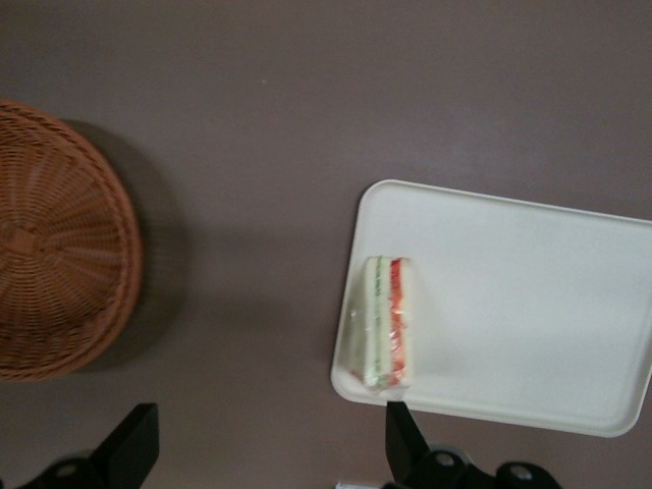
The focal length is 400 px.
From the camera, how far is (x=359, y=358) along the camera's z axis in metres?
0.465

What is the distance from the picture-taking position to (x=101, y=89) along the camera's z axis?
1.424 feet

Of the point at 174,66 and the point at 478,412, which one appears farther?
the point at 478,412

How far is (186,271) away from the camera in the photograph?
46.5 cm

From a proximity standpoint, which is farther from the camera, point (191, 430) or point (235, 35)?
point (191, 430)

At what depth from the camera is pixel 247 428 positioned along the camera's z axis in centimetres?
49.5

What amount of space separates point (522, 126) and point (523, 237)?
0.406ft

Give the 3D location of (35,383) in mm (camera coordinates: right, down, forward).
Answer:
(-366, 167, 489)

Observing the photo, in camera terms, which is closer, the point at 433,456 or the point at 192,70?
the point at 433,456

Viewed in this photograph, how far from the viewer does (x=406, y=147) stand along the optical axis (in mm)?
440

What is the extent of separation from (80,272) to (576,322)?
58.1 cm

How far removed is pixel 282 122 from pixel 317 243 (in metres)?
0.141

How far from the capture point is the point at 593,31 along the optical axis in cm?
41.9

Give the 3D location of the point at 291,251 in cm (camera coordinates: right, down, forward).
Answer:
(-4.3, 0.2, 46.0)

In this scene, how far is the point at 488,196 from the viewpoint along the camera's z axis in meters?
0.441

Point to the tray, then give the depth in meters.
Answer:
(530, 296), 0.462 meters

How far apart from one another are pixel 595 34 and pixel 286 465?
0.614m

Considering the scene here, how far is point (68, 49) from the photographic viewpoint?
0.428 m
